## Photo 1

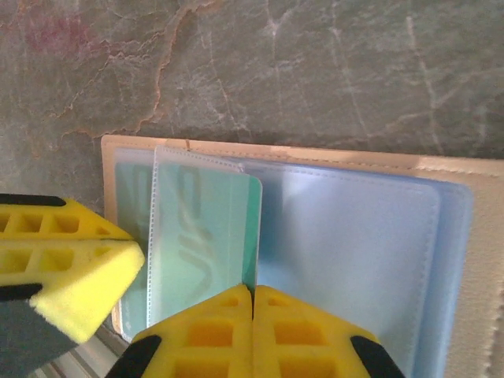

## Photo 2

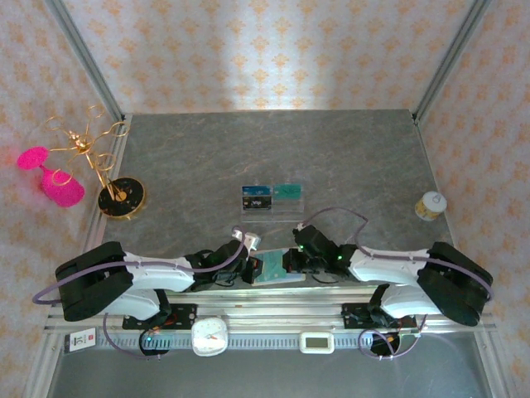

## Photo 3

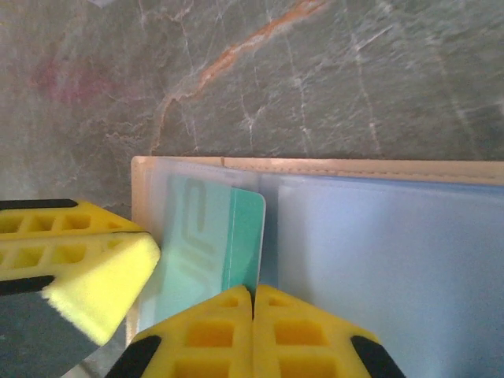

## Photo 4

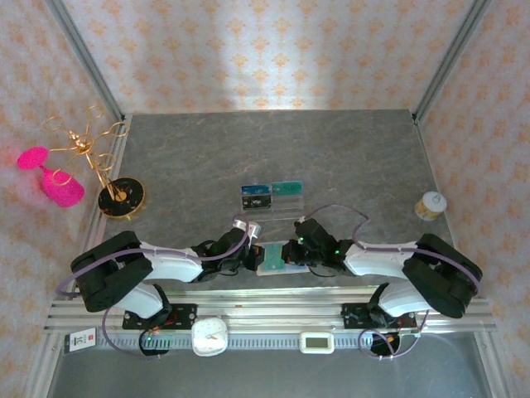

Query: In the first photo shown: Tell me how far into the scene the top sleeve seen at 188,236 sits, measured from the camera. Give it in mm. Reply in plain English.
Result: 116 mm or so.
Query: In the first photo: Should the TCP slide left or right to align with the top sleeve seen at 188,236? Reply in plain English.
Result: Looks like left.
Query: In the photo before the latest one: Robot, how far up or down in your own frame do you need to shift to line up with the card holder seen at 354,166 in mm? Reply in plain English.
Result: 41 mm up relative to the gripper axis.
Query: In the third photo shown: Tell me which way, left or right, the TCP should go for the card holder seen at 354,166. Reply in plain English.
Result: Right, no doubt.
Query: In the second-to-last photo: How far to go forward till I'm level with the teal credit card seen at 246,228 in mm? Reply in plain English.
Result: Roughly 13 mm ahead of the tips.
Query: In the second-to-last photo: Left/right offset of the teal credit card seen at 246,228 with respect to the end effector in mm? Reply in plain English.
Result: It comes to 3 mm left.
